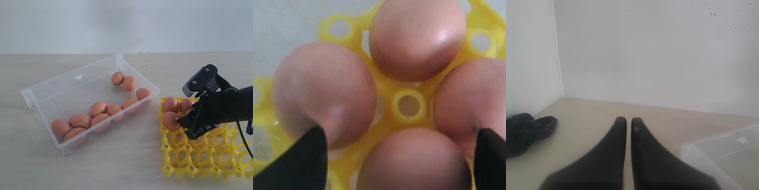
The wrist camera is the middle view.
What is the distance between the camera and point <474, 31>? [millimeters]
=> 156 mm
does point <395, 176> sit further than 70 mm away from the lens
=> Yes
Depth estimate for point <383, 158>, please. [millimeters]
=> 117 mm
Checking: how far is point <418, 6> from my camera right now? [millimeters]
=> 133 mm
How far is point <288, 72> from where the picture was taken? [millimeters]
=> 125 mm
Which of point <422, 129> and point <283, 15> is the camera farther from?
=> Point <283, 15>
